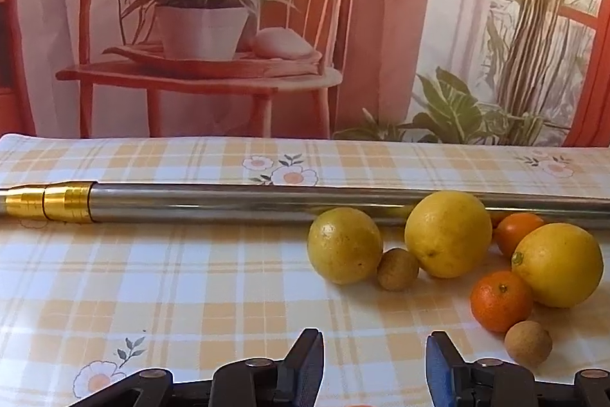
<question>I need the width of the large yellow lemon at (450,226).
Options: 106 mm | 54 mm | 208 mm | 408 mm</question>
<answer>54 mm</answer>
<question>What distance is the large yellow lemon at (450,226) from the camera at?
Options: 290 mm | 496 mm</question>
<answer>290 mm</answer>
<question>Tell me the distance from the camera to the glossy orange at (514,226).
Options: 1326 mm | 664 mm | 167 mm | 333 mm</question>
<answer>333 mm</answer>
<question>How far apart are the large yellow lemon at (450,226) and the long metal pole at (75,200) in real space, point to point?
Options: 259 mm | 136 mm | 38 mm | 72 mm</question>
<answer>259 mm</answer>
